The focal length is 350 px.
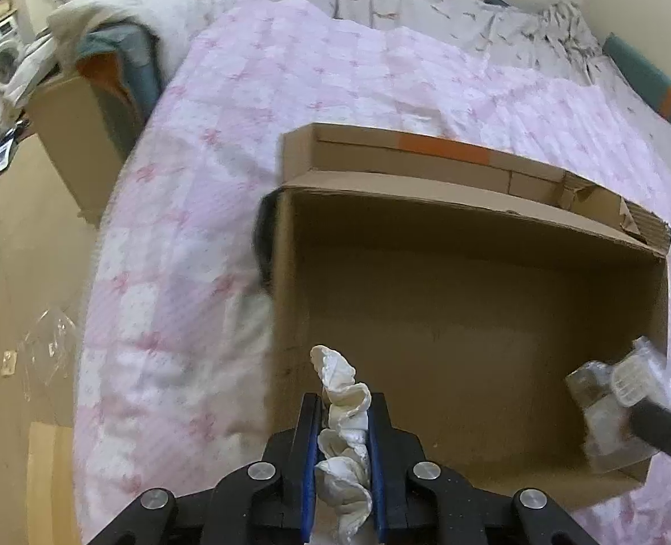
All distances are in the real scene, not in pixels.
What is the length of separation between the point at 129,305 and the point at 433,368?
0.907ft

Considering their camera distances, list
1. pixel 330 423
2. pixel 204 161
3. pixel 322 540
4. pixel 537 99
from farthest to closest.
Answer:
1. pixel 537 99
2. pixel 204 161
3. pixel 322 540
4. pixel 330 423

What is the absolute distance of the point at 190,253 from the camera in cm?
31.5

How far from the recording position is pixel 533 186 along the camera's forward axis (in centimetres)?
33.6

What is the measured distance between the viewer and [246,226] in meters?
0.348

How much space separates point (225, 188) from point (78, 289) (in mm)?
822

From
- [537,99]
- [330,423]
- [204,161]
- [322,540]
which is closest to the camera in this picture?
[330,423]

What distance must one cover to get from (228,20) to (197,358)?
579mm

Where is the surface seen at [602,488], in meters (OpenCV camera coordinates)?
(0.197, 0.152, 0.165)

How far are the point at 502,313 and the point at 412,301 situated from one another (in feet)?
0.264

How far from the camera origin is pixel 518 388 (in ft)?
0.839

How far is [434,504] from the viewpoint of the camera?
0.059m

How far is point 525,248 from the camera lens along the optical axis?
0.225 metres

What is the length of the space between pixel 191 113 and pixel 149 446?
0.373 m

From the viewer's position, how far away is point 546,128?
52.3 cm

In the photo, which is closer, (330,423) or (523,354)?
(330,423)

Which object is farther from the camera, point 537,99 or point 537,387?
point 537,99

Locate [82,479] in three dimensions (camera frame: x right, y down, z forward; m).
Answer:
(-0.223, 0.171, 0.206)

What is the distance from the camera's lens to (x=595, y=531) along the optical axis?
0.182m

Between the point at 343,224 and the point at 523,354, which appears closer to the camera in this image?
the point at 343,224

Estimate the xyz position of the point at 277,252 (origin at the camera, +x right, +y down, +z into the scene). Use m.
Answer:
(-0.028, -0.010, 0.172)

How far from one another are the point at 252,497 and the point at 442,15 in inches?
44.90

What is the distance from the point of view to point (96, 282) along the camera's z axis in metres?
0.311
